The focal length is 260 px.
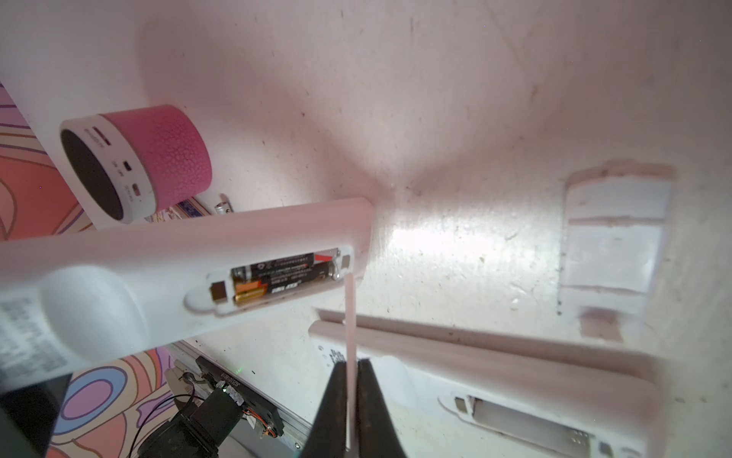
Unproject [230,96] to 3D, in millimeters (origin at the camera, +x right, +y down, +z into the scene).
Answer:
(-69, -71, 146)

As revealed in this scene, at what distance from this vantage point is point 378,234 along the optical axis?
0.453 feet

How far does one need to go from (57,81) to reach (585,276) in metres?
0.439

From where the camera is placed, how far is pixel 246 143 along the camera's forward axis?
15.8 cm

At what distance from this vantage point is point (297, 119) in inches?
5.12

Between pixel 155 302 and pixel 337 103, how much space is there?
0.102m

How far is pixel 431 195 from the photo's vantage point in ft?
0.372

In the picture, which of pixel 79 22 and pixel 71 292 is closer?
pixel 71 292

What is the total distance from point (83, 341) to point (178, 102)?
0.147m

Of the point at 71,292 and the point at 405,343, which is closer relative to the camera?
the point at 71,292

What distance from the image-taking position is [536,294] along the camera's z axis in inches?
4.32

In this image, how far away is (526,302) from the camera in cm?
11.4

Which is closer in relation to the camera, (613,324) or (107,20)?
(613,324)

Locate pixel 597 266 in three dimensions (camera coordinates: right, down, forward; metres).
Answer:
(0.090, 0.013, 0.093)

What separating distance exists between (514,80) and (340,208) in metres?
0.077

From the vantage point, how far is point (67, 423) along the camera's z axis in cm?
49.0

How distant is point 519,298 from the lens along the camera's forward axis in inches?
4.50

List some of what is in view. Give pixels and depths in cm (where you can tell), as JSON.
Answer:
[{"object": "thin white strip", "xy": [351, 317]}, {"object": "white battery cover", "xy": [614, 237], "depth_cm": 8.7}, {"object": "pink speaker", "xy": [138, 162], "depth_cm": 14.8}]
